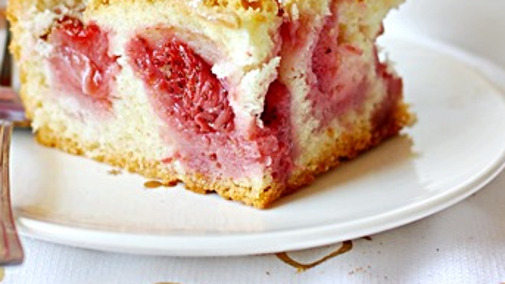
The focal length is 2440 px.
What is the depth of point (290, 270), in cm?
59.9
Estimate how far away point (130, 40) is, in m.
0.62
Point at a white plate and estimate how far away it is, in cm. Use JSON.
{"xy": [190, 218], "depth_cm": 59.9}
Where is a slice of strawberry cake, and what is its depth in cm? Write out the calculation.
Location: (217, 52)
Endpoints: (16, 61), (376, 40)
Apparent span = √((376 − 16)² + (61 − 40)²) = 361 px
True span ≈ 9.2 cm
Depth = focal length × true span ÷ apparent span = 2440 × 9.2 ÷ 361 = 62.2 cm
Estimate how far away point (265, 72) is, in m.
0.60
